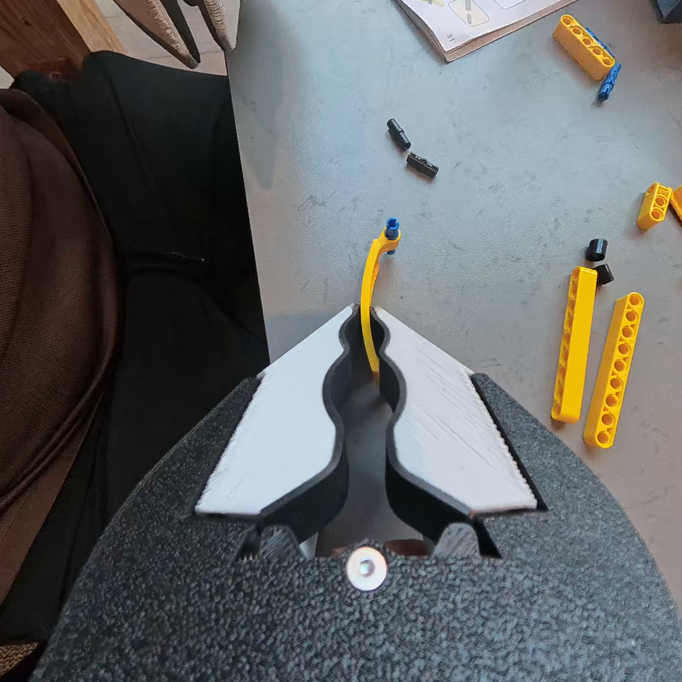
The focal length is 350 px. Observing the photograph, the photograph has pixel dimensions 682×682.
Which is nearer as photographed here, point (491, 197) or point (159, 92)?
point (491, 197)

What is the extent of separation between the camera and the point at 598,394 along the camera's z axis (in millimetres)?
140

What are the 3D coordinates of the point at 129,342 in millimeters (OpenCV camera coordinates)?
(-142, 1, 252)

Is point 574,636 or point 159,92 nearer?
point 574,636

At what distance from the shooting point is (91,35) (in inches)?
31.34

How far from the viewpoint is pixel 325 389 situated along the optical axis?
0.09 m

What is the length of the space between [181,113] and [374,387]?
30.3 centimetres

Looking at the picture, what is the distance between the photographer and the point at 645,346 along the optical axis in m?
0.15

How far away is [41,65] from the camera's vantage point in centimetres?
79.7

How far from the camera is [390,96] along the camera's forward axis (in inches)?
7.13

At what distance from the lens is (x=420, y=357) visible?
10.3cm

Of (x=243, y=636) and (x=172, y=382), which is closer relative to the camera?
(x=243, y=636)

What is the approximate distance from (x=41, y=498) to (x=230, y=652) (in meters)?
0.25

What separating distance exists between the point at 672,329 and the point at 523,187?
97mm

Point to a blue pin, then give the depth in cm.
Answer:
(392, 228), 13.7 cm

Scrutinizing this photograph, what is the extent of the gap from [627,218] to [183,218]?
301 millimetres

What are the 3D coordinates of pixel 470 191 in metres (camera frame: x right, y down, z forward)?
(0.065, -0.074, 0.168)

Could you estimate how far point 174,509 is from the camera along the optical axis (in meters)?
0.07

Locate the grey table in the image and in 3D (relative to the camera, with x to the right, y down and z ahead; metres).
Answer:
(448, 209), at (0.053, -0.064, 0.166)
